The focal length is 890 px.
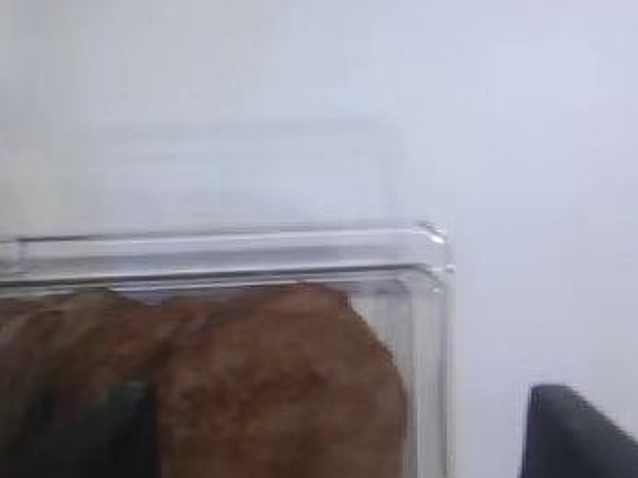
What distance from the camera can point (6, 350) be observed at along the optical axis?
0.739 feet

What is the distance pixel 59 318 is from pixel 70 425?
5.28 inches

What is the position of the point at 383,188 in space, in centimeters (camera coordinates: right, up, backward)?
(2.0, 1.6, -28.1)

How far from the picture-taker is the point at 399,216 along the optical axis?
281mm

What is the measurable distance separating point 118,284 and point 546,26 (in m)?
0.152

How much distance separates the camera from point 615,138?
278mm

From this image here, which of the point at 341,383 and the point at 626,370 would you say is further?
the point at 626,370

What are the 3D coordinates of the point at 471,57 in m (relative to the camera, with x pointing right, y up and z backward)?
(0.047, 0.056, -0.279)

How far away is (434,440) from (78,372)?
11.6cm

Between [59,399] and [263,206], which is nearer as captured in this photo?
[59,399]

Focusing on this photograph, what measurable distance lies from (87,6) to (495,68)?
0.128 meters

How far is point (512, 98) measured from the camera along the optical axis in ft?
0.916

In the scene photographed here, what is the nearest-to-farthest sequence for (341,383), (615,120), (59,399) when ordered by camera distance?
(59,399) → (341,383) → (615,120)

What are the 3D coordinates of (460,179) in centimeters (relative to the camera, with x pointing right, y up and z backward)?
(4.4, 1.9, -28.0)

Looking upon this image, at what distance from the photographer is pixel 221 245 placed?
0.275 metres

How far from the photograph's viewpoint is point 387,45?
280mm

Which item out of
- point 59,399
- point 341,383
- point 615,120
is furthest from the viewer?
point 615,120

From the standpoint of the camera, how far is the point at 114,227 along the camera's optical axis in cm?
28.4

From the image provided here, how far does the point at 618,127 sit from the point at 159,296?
0.149 metres

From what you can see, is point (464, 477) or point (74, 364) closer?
point (74, 364)

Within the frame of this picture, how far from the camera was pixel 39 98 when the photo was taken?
285 mm

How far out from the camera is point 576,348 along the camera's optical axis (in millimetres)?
280

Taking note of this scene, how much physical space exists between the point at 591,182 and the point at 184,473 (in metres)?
0.151
